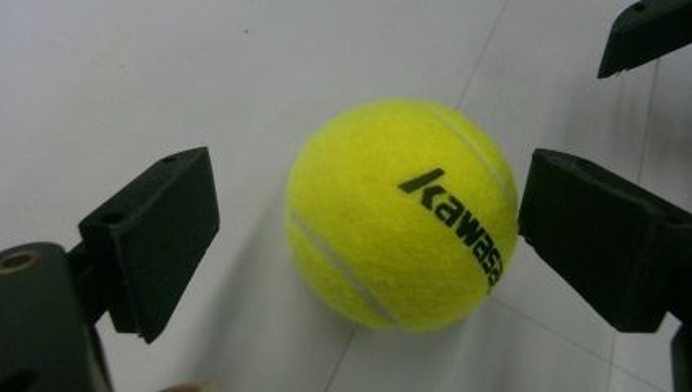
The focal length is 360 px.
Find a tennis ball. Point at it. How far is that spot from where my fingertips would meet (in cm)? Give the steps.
Where the fingertips would meet: at (361, 180), depth ≈ 10.8 cm
Tennis ball: at (402, 229), depth ≈ 7.8 cm
Ahead = object depth - fingertip depth = 7.8 - 10.8 = -3.0 cm
Right of the fingertips ≈ 0.8 cm
Down from the fingertips ≈ 1.2 cm
Straight-line distance = √(ahead² + right² + down²) = √((-3.0)² + 0.8² + 1.2²) = 3.3 cm
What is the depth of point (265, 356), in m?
0.12
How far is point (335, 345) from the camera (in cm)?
12.2
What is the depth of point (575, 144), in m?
0.18
